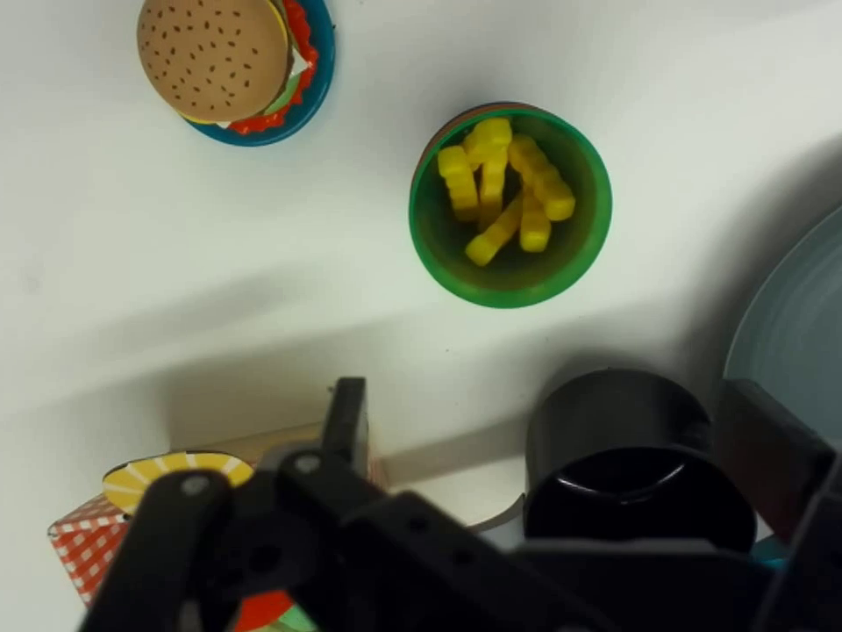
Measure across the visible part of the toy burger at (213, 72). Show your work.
Real size: about 9.2 cm
Edge pixels: (146, 72), (331, 72)
Size in pixels = 331 - 146 = 185 px
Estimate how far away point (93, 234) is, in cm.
39.2
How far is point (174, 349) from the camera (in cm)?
41.8
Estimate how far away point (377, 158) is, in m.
0.362
